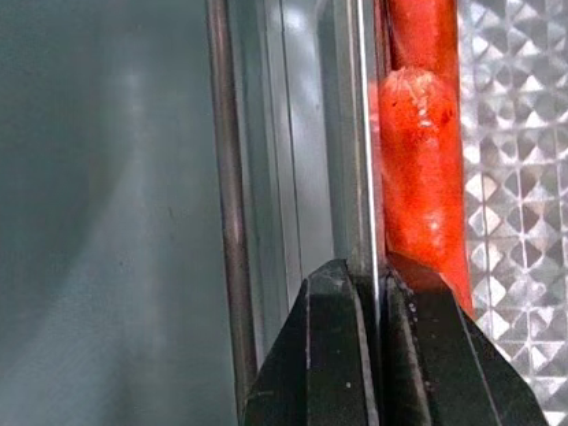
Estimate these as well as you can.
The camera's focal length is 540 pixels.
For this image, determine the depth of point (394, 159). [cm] The camera is 9.3 centimetres from point (394, 159).
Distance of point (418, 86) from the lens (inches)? It's roughly 3.7 inches from the lens.
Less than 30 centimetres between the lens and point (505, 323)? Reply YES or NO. YES.
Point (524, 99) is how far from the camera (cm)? I'd estimate 23.5 centimetres.
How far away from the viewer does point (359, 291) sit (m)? It's roughly 0.083 metres from the lens.
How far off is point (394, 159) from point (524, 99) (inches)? Approximately 6.8 inches.
